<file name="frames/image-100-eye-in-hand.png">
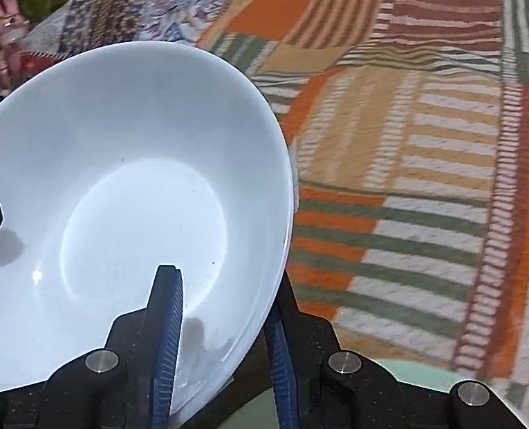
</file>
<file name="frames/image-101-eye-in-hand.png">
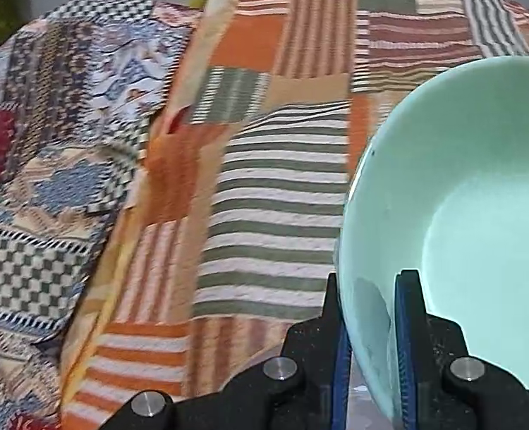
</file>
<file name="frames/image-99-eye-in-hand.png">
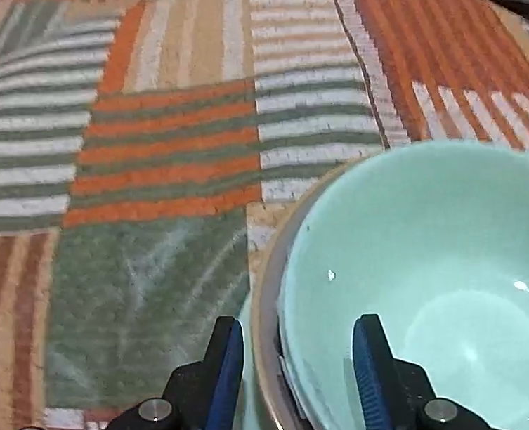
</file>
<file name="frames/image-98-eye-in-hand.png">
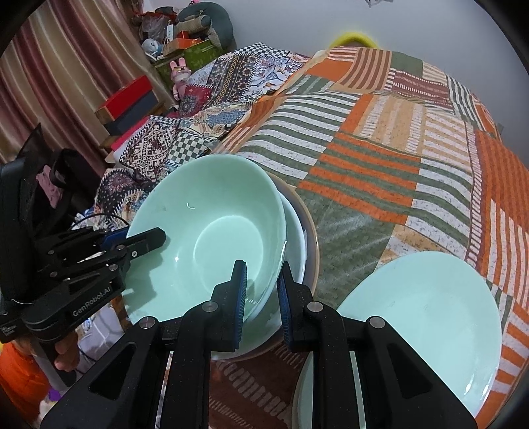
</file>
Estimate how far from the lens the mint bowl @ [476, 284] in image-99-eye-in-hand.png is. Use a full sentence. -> The image puts the mint bowl @ [476, 284] in image-99-eye-in-hand.png at a depth of 164 mm.
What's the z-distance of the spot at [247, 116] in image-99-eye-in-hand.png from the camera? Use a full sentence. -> Along the camera's viewing axis, the spot at [247, 116] in image-99-eye-in-hand.png is 275 mm out.
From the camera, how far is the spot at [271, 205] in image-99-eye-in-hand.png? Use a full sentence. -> Relative to the camera, the spot at [271, 205] in image-99-eye-in-hand.png sits at a depth of 229 mm.
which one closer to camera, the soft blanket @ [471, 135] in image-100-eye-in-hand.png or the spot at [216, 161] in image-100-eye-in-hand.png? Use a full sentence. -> Comparing the soft blanket @ [471, 135] in image-100-eye-in-hand.png and the spot at [216, 161] in image-100-eye-in-hand.png, the smaller distance from the camera belongs to the spot at [216, 161] in image-100-eye-in-hand.png.
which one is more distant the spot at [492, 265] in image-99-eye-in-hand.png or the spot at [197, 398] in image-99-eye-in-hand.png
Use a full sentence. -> Of the spot at [492, 265] in image-99-eye-in-hand.png and the spot at [197, 398] in image-99-eye-in-hand.png, the one farther from the camera is the spot at [492, 265] in image-99-eye-in-hand.png.
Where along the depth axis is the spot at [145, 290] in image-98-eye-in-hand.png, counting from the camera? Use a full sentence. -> The spot at [145, 290] in image-98-eye-in-hand.png has a depth from the camera of 149 mm.
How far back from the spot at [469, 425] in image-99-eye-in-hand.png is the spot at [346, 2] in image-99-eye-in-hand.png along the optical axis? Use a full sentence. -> Measured from the camera, the spot at [346, 2] in image-99-eye-in-hand.png sits behind the spot at [469, 425] in image-99-eye-in-hand.png by 290 mm.
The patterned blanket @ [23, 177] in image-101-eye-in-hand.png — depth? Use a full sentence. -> Along the camera's viewing axis, the patterned blanket @ [23, 177] in image-101-eye-in-hand.png is 609 mm out.
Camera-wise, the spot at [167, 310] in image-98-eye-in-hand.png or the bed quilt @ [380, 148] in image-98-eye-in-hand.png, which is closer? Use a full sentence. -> Between the bed quilt @ [380, 148] in image-98-eye-in-hand.png and the spot at [167, 310] in image-98-eye-in-hand.png, the nearer to the camera turns out to be the spot at [167, 310] in image-98-eye-in-hand.png.
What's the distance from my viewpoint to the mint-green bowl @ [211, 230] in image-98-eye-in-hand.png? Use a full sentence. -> The distance from the camera to the mint-green bowl @ [211, 230] in image-98-eye-in-hand.png is 184 mm.
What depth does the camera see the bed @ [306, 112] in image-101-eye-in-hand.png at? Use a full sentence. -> Looking through the camera, the bed @ [306, 112] in image-101-eye-in-hand.png is about 477 mm away.
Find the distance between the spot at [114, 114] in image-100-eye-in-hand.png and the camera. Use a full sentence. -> Seen from the camera, the spot at [114, 114] in image-100-eye-in-hand.png lies at a depth of 161 mm.
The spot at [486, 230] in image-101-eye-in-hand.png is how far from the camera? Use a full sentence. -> The spot at [486, 230] in image-101-eye-in-hand.png is at a depth of 141 mm.
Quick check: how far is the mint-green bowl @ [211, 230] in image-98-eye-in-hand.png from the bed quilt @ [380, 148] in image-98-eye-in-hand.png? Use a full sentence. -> The distance separating the mint-green bowl @ [211, 230] in image-98-eye-in-hand.png and the bed quilt @ [380, 148] in image-98-eye-in-hand.png is roughly 219 mm.
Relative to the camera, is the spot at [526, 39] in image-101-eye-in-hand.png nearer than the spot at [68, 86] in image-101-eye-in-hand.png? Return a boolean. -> True
